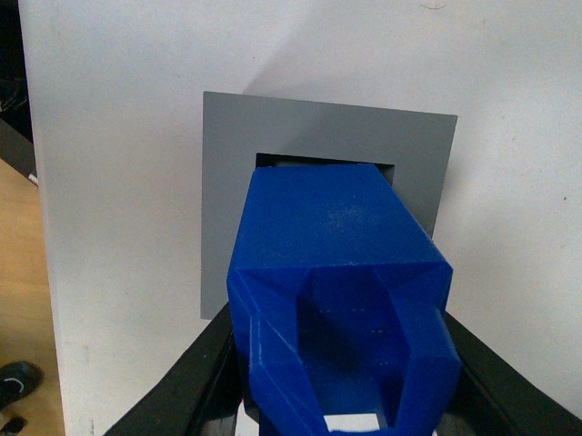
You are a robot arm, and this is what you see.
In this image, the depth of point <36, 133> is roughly 209 millimetres.
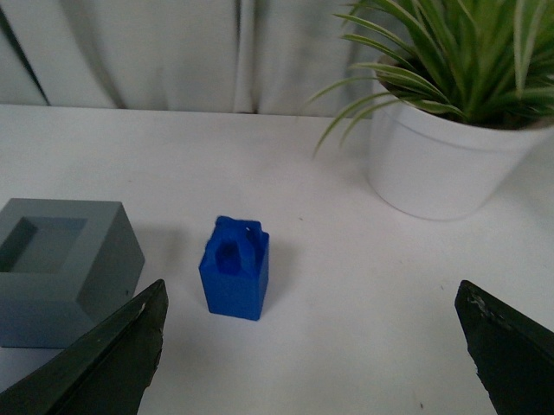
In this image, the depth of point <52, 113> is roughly 528 millimetres.
